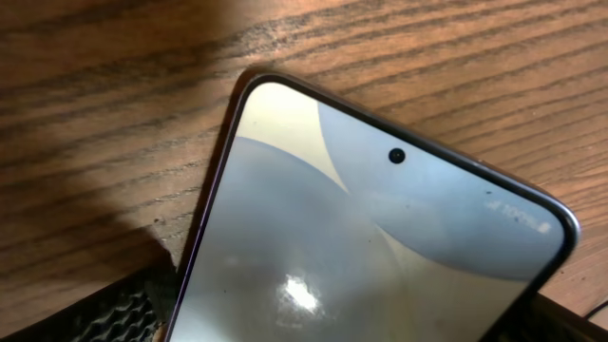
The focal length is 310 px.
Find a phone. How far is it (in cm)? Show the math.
Pixel: (374, 240)
Edge pixels: (207, 202), (528, 295)
Size in the image = √((528 - 207)² + (295 - 202)²) = 334 px
Actual size ≈ 8.3 cm
Depth = focal length × actual size / size in the image = 310 × 8.3 / 334 = 7.7 cm
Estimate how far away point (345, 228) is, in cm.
8.1
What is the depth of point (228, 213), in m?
0.087
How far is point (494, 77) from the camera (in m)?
0.102
